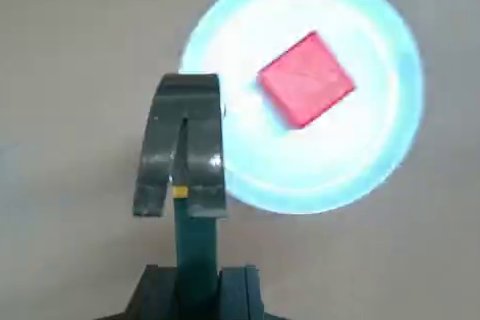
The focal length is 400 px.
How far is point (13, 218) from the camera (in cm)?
32.8
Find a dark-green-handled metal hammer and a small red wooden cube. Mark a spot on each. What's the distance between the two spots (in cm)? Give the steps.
Dark-green-handled metal hammer: pixel (198, 254), depth ~ 12.0 cm
Small red wooden cube: pixel (307, 81), depth ~ 26.8 cm
Offset across the image ~ 10.4 cm
Depth offset = 26.8 - 12.0 = 14.8 cm
Total distance = sqrt(offset across the image**2 + depth offset**2) = sqrt(10.4**2 + 14.8**2) = 18.1 cm
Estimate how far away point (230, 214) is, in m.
0.326
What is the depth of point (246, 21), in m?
0.307
